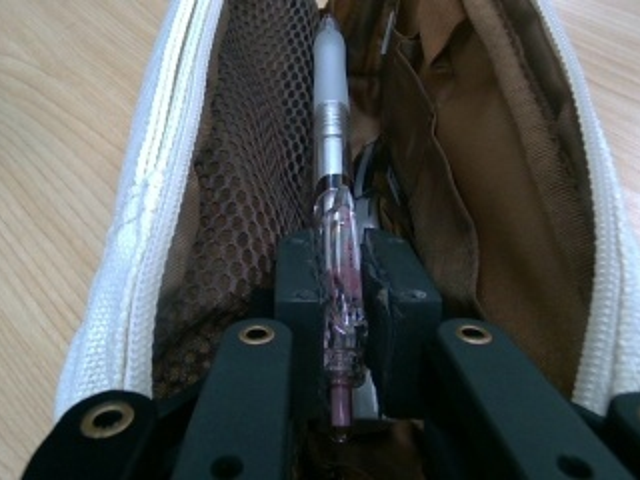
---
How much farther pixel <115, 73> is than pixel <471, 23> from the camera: 5.8 inches.
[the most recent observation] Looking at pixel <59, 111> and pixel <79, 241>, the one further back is pixel <59, 111>.
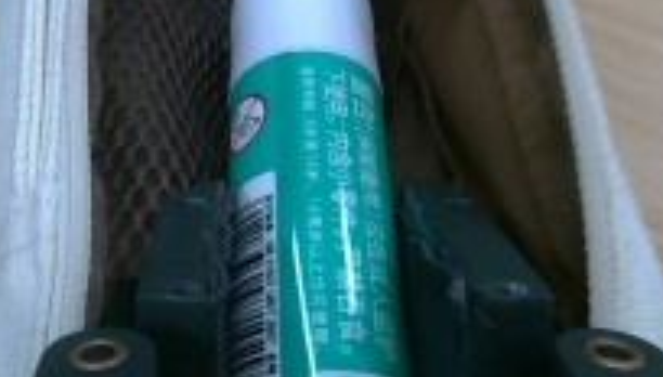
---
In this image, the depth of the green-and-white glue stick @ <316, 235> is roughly 3.6 inches.
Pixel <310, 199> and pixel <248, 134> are 0.6 inches apart.
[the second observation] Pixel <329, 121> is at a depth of 3.9 inches.
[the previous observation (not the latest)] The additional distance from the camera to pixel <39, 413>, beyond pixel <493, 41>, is 1.9 inches.
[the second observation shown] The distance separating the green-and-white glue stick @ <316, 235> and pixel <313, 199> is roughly 0.2 inches.
